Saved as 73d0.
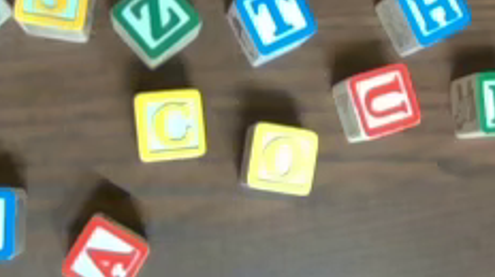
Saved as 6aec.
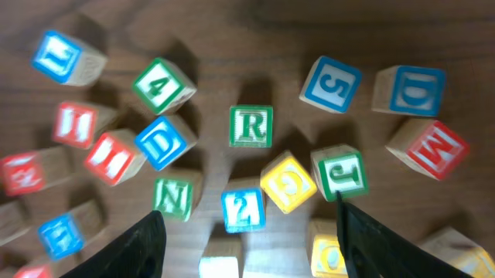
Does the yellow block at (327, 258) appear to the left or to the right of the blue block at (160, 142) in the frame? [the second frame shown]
right

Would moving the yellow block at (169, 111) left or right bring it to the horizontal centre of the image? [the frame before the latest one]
right

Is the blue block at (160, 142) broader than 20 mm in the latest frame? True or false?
true

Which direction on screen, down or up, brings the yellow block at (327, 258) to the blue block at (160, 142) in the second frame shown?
up

